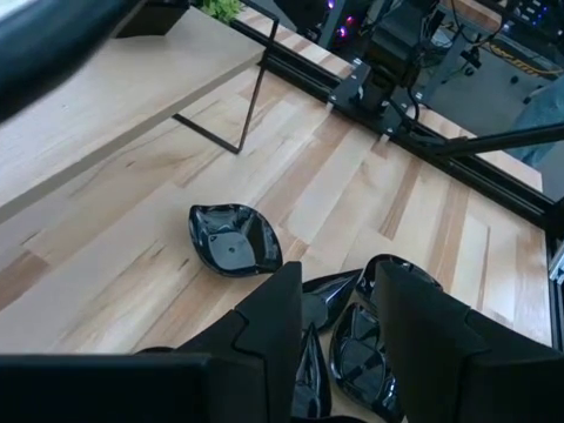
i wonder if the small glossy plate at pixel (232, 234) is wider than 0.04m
Yes.
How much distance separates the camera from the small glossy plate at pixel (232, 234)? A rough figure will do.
15in.
